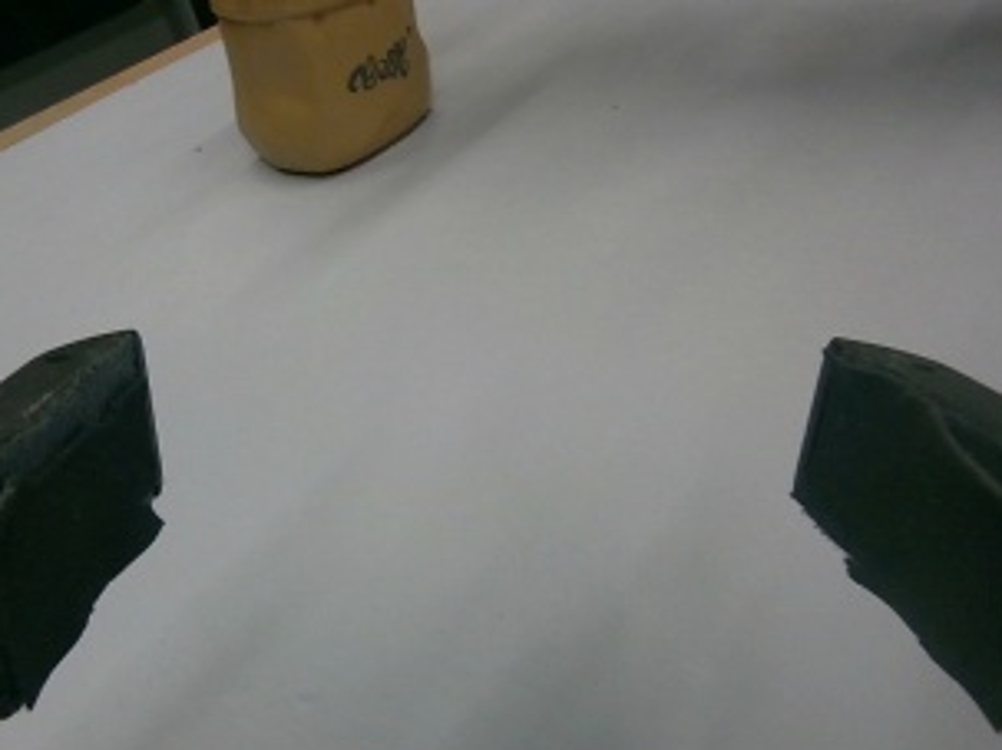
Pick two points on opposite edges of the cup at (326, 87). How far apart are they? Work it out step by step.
True size ≈ 8.2 cm
Edges: (233, 87), (431, 87)
Apparent size = 431 - 233 = 198 px
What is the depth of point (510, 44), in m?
0.363
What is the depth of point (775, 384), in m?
0.176
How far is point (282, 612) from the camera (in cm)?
15.5
